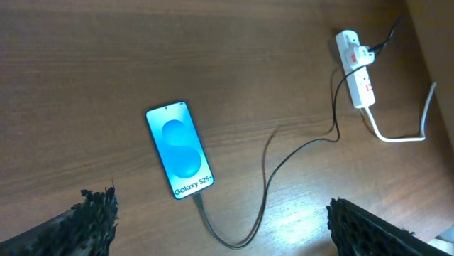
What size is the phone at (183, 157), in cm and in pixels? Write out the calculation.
Actual span ~ 15.8 cm
Edges: (164, 106), (196, 192)
Span in the image = sqrt((196 - 164)**2 + (192 - 106)**2) = 92 px
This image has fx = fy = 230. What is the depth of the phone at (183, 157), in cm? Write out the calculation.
Distance from the camera = focal length * actual span / span in the image = 230 * 15.8 / 92 = 39.5 cm
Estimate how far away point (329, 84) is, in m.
0.583
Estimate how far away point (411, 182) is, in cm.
65.6
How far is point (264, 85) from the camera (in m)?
0.501
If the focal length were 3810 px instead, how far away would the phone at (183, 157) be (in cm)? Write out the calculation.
Distance from the camera = focal length * actual span / span in the image = 3810 * 15.8 / 92 = 654.3 cm
